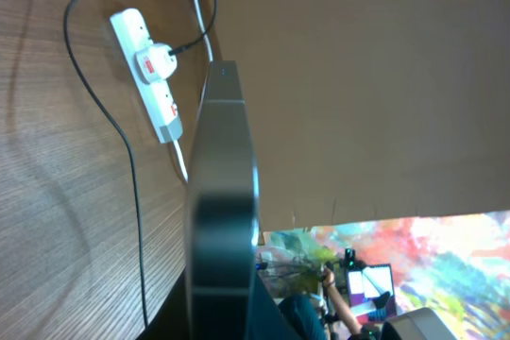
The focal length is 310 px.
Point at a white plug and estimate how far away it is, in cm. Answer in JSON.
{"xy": [156, 61], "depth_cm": 43.2}
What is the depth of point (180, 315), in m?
0.062
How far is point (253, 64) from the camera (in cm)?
81.1
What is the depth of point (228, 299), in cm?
5.5
